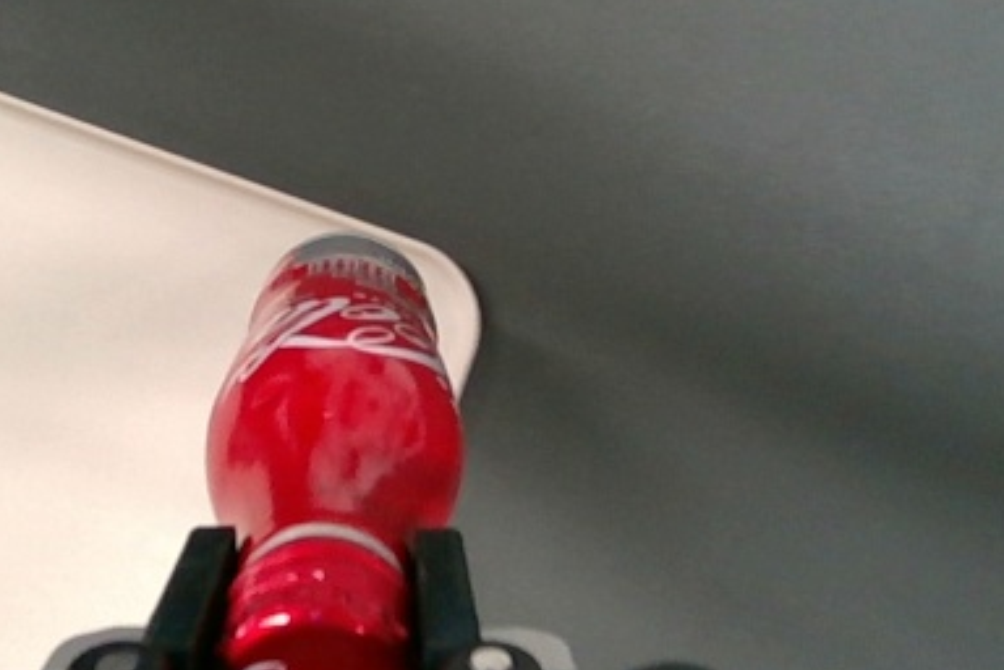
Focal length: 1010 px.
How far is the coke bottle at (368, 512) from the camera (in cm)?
17.8
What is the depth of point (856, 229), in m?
0.416
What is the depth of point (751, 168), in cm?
41.8
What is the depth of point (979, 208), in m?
0.415
